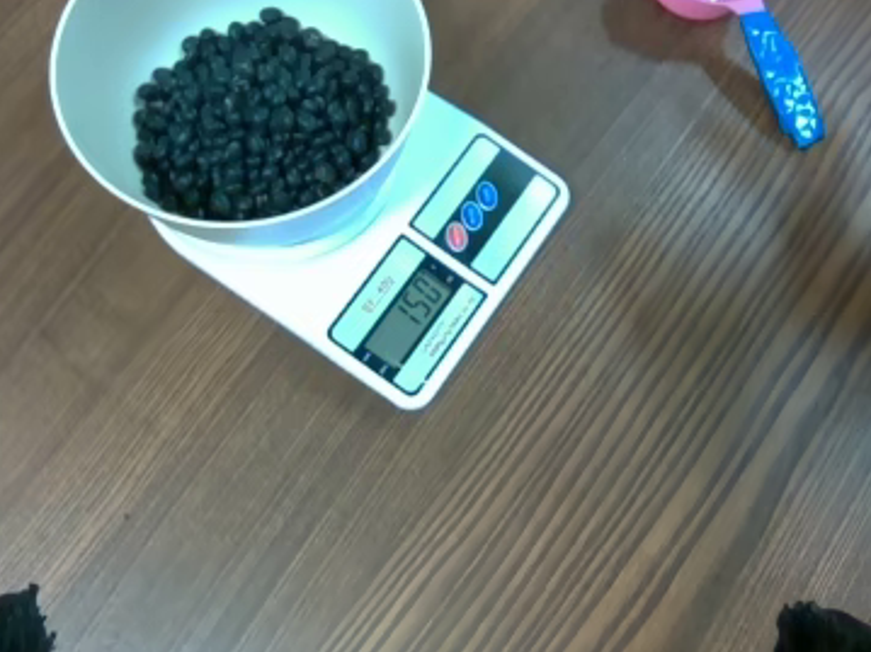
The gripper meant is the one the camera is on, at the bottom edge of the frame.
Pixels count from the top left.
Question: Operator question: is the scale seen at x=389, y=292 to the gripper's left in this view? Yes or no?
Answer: Yes

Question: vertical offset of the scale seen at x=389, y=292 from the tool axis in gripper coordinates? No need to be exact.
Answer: Down 7 cm

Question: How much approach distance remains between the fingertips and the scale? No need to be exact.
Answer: Approximately 31 cm

